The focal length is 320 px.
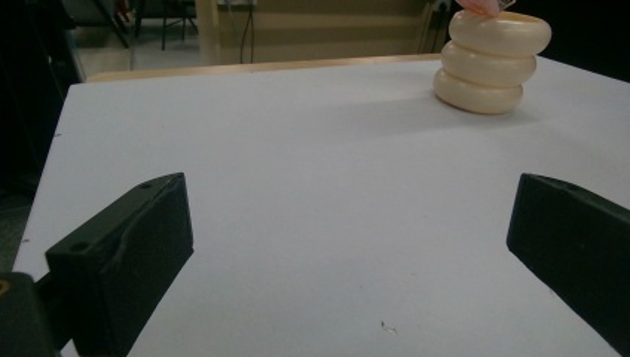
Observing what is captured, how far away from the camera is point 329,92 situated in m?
0.395

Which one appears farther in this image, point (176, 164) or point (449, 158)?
point (449, 158)

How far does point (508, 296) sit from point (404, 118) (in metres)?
0.222

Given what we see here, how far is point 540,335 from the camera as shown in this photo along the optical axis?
155 mm

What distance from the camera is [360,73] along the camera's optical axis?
1.524 ft

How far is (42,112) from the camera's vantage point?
1110mm

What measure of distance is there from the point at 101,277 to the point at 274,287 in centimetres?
11.6

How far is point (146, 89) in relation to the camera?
35.7cm

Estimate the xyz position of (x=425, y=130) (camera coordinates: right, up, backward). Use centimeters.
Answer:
(11.4, 5.0, -33.1)

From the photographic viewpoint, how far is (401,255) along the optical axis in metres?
0.190

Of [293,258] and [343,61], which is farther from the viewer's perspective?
[343,61]

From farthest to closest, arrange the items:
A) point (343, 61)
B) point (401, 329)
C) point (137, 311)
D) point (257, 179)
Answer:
point (343, 61)
point (257, 179)
point (401, 329)
point (137, 311)

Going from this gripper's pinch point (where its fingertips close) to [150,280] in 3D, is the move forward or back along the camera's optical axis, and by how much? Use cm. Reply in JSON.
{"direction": "back", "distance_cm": 4.0}

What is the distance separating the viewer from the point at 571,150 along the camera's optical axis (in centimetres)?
32.1

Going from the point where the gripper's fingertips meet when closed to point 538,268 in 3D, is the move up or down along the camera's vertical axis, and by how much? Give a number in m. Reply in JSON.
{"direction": "down", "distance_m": 0.022}

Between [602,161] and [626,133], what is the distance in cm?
10.6

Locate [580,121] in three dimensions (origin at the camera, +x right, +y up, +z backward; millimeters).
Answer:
(322, 69, -388)

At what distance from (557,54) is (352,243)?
1357 millimetres

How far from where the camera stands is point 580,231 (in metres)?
0.074

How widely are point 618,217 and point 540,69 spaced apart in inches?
24.78

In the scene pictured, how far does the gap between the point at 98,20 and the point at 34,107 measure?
2093 millimetres

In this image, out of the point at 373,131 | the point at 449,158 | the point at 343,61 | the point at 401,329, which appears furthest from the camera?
the point at 343,61

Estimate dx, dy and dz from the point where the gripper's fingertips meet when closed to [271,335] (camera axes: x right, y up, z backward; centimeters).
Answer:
(-2.9, -6.8, -3.2)

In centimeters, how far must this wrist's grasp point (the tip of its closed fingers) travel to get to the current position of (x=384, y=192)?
13.4

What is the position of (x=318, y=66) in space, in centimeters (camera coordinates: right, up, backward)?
(0.7, 18.9, -54.4)

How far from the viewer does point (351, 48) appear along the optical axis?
176.7cm

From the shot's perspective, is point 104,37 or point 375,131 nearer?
point 375,131
